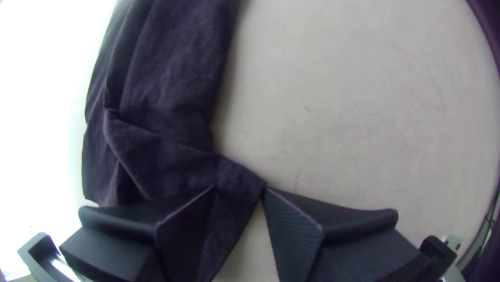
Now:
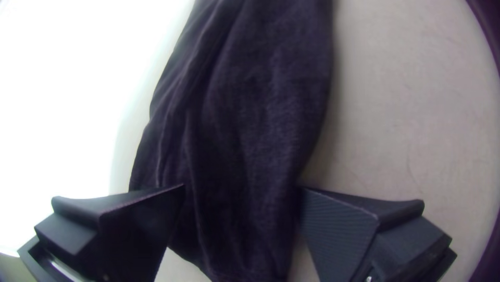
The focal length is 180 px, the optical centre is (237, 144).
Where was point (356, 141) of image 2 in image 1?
[244, 164]
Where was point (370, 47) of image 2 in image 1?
[276, 60]
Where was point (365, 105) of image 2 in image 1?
[256, 130]
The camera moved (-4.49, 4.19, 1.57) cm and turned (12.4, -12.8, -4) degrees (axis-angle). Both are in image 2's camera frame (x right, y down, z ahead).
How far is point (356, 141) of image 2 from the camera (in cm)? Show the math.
Match in image 1: (244, 164)
Lens distortion: too large to triangulate
Estimated depth ≈ 9.4 cm
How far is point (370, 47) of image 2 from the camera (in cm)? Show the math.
Match in image 1: (276, 60)
Lens distortion: too large to triangulate
Estimated depth ≈ 8.9 cm
